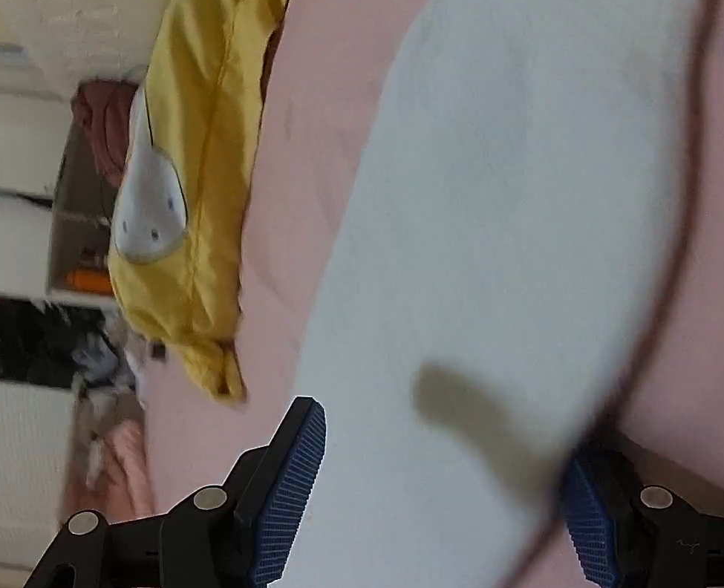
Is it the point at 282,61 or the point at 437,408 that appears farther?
the point at 282,61

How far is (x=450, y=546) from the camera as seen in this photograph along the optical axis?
12.1 cm

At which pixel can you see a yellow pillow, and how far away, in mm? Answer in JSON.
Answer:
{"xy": [188, 211], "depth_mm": 332}

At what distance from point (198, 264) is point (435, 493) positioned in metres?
0.27

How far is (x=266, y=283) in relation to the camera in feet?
0.93

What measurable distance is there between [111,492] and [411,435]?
1.38 meters

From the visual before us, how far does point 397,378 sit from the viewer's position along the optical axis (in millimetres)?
147

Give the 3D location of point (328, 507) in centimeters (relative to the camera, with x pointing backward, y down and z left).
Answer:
(-18.9, 9.5, 1.7)

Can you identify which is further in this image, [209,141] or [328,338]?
[209,141]

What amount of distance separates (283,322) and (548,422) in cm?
18.4

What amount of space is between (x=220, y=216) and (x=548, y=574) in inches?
12.51

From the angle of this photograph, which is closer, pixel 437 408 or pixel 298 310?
pixel 437 408

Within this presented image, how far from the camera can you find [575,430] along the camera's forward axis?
0.09 m

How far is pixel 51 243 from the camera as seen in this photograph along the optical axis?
1302 mm

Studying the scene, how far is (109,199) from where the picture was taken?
5.014 feet

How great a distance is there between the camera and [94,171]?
1.49 meters

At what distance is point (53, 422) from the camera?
4.567 ft

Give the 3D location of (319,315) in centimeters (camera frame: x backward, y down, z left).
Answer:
(-19.6, 0.9, 1.8)
